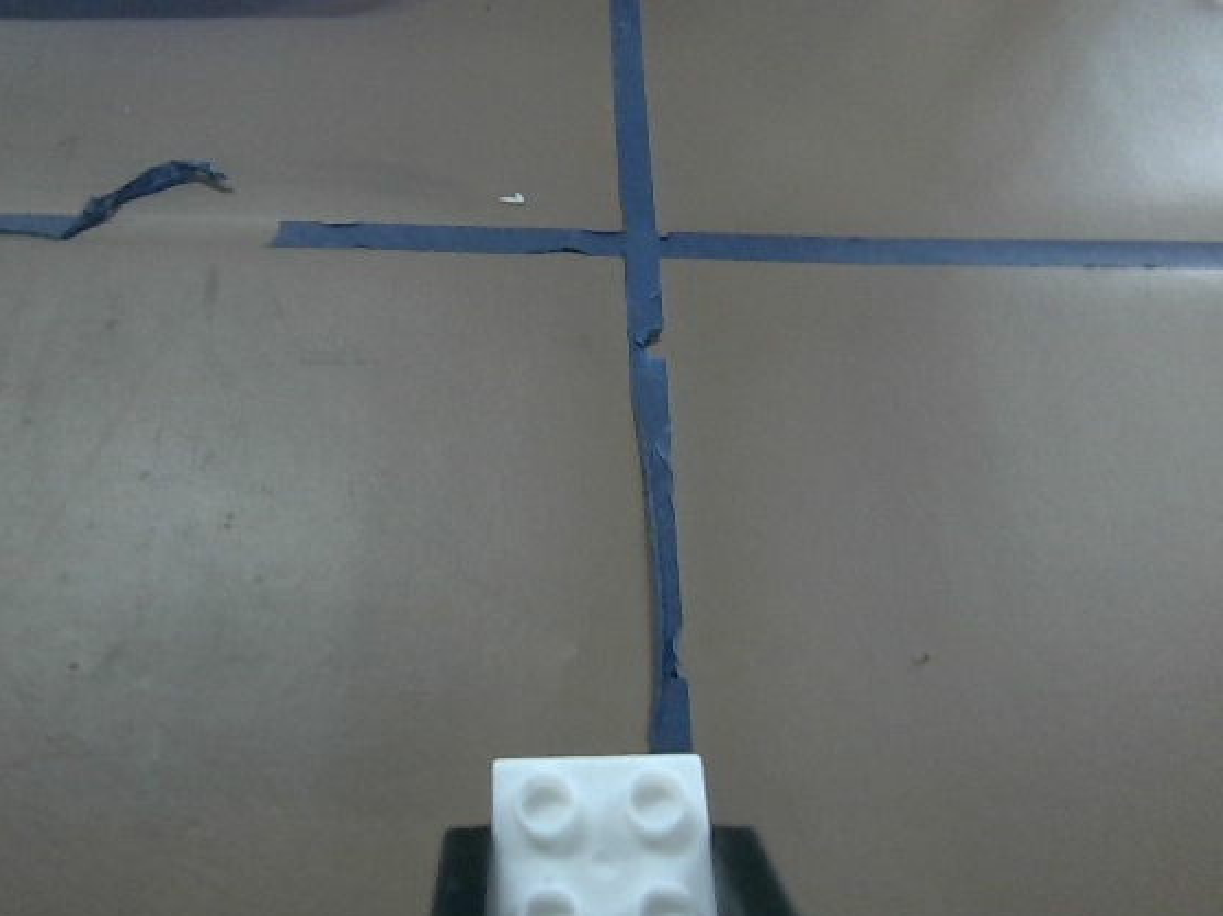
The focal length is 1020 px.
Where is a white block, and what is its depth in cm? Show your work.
Location: (601, 899)
Edges: (491, 878), (710, 872)
Size in the image = sqrt((710 - 491)^2 + (878 - 872)^2) = 219 px
True size ≈ 3.1 cm
Depth = focal length * true size / size in the image = 1020 * 3.1 / 219 = 14.4 cm
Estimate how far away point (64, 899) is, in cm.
20.3
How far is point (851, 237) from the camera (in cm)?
29.6
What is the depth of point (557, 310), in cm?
28.0
